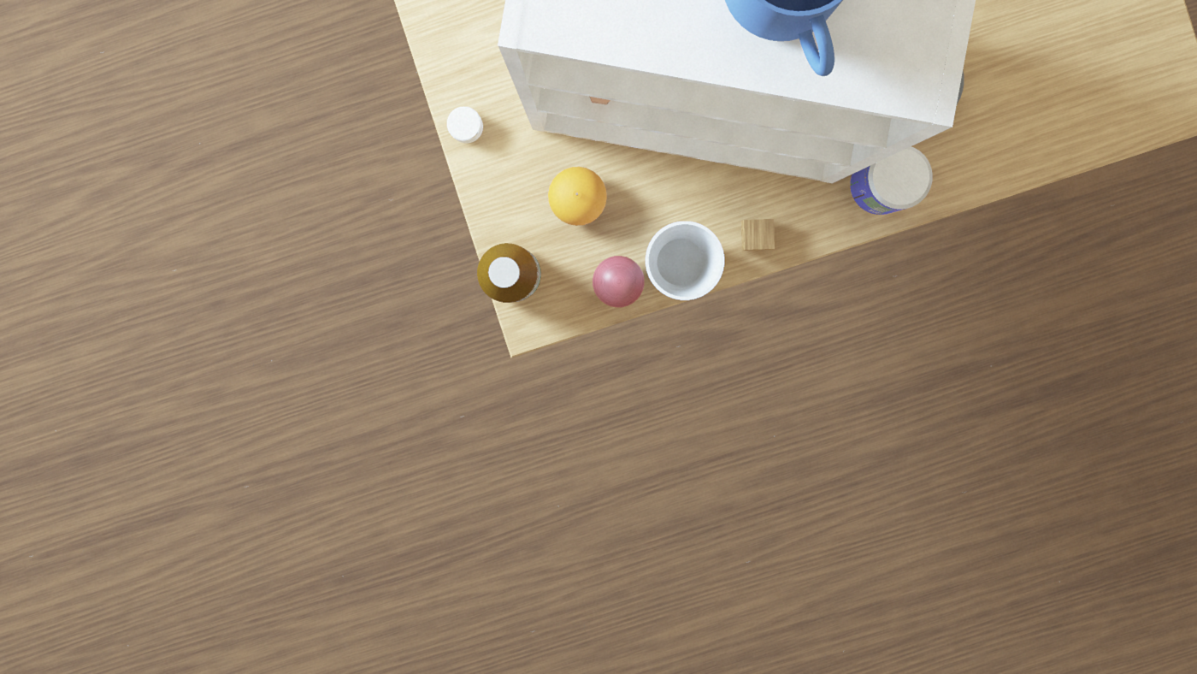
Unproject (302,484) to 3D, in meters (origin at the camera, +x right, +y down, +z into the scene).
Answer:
(-0.487, 0.242, 2.514)

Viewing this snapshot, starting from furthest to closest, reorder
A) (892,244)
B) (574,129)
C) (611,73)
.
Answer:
1. (892,244)
2. (574,129)
3. (611,73)

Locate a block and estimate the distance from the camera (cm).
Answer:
(757, 234), 165.9 cm

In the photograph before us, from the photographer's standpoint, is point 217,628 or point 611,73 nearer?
point 611,73

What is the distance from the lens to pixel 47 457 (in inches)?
98.96

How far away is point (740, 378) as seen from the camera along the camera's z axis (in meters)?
2.509

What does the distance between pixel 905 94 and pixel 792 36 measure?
95 millimetres

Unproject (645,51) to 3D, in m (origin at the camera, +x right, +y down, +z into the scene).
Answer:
(0.034, -0.207, 1.113)

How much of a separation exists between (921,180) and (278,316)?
127.6 cm

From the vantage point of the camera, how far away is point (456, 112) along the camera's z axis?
5.432ft

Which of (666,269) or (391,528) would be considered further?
(391,528)

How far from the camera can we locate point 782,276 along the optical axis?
2.504 metres

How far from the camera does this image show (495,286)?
1.550 meters

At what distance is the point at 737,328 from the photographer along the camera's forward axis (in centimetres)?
250.6

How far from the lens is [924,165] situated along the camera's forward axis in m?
1.567

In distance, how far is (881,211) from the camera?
1639 mm

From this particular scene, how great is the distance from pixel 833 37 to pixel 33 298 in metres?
1.780

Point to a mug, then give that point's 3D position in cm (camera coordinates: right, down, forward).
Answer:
[791,26], at (13.2, -21.3, 104.8)

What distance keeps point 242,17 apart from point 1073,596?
1.659 metres
